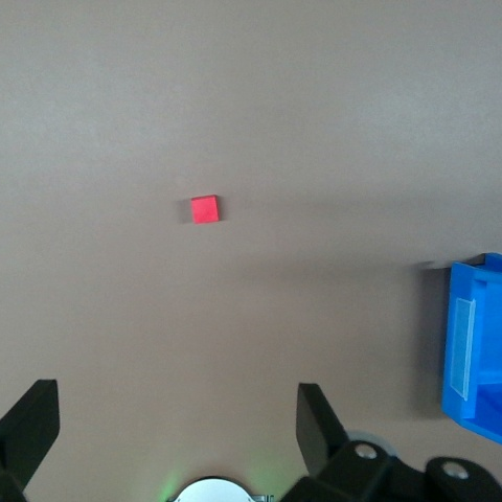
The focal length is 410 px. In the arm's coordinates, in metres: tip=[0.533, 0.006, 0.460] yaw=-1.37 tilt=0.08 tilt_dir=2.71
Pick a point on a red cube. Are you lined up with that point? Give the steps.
Red cube: at (204, 209)
Going straight down, the gripper lands at: (212, 249)
Offset right in the picture: about -0.010 m
Offset up in the picture: about 0.061 m
Picture right, in the arm's axes = (cos(yaw), sin(yaw)) = (cos(-1.37), sin(-1.37)) = (0.199, -0.980)
Picture up, in the arm's axes = (-sin(yaw), cos(yaw)) = (0.980, 0.199)
Move = offset right * picture right + offset up * picture up = -0.010 * (0.199, -0.980) + 0.061 * (0.980, 0.199) = (0.058, 0.022) m
Goal = tip + move = (0.533, 0.006) + (0.058, 0.022) = (0.591, 0.028) m
Distance to move = sqrt(0.058^2 + 0.022^2) = 0.062 m
Lined up (within 0.02 m)? 0.062 >= 0.02, so no
